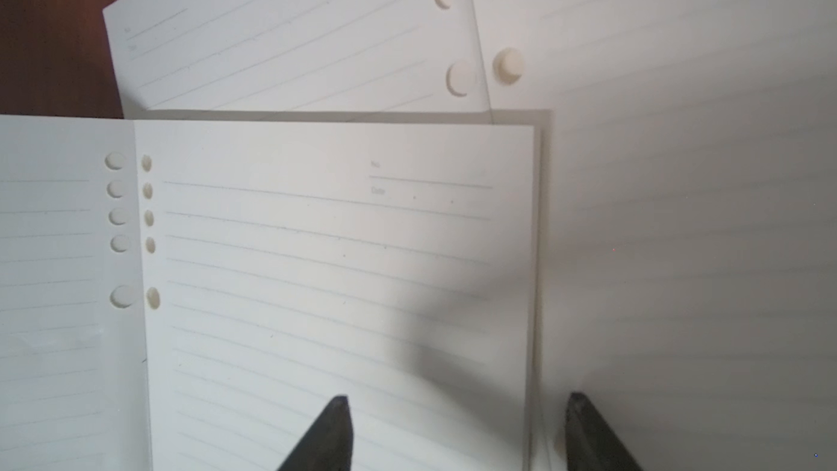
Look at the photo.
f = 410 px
### In this wrist-cam shot, is the page at pixel (338, 253) on the left or the right side of the fingers?
left

### What's the approach-axis offset to the page at pixel (338, 253) from the fingertips? Use inches.
1.3

